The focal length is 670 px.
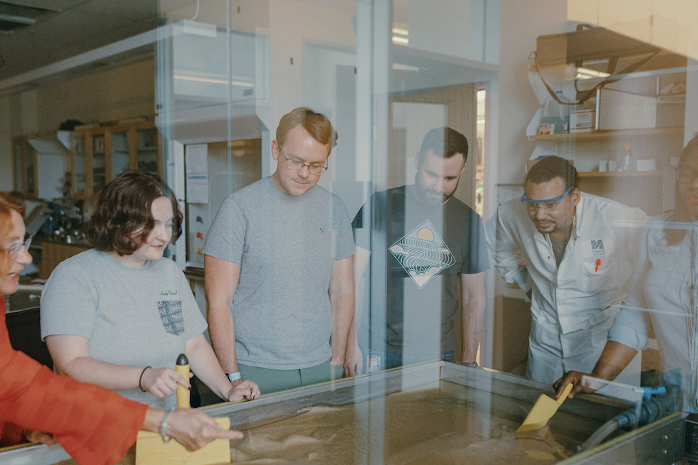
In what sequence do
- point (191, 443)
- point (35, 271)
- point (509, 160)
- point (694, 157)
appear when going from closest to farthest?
point (191, 443)
point (694, 157)
point (509, 160)
point (35, 271)

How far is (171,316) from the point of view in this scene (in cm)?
153

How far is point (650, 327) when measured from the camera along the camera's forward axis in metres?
2.34

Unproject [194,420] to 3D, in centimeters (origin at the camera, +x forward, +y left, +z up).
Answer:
(111, 26, -32)

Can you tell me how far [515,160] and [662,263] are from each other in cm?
106

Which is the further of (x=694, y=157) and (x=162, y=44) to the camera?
(x=162, y=44)

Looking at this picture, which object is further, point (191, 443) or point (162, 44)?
point (162, 44)

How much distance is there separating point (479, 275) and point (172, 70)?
285 cm

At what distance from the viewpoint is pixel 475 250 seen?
247 centimetres

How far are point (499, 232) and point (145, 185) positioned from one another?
1681 millimetres

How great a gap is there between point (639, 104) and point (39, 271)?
3605mm

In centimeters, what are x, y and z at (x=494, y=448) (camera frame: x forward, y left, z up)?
(133, -28, -43)

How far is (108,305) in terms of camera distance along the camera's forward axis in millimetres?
1414

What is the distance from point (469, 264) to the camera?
245 centimetres

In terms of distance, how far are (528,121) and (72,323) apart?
2499 millimetres

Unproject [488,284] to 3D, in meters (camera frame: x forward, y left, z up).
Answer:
(2.59, -0.53, -0.20)

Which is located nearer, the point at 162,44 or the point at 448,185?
the point at 448,185

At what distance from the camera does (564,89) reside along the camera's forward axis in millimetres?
3093

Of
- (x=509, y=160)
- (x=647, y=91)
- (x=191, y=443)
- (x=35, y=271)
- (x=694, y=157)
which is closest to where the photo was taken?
(x=191, y=443)

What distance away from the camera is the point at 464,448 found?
4.38ft

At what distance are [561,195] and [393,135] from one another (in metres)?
1.10

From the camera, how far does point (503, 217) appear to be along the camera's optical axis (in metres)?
2.81

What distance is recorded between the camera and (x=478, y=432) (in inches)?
56.2
